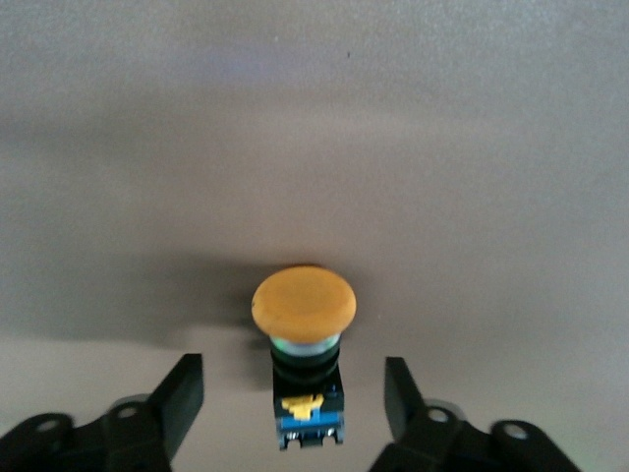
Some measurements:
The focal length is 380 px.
1. What distance is there between pixel column 178, row 314 and the button located at column 304, row 344?
60 mm
2. Depth reading at the button located at column 304, row 344?
139 mm
3. Tell me if pixel column 308, row 287 is beyond 90 mm from the camera. (yes/no)
yes
4. Depth comparison between pixel column 561, row 106 and pixel column 18, row 309: which is farther?
pixel column 18, row 309
5. Less than 300 mm from the camera: is that where pixel column 178, row 314 is? (yes/no)
yes
6. Quick one: depth of pixel column 218, row 359?
181 mm
